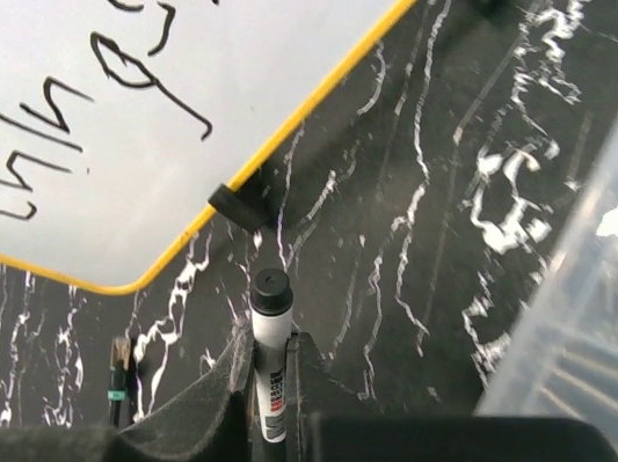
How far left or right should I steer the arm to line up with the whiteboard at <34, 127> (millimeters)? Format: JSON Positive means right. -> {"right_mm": -110}
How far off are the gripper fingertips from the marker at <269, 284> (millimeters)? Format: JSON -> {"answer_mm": 30}
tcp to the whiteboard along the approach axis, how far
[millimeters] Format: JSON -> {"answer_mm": 116}
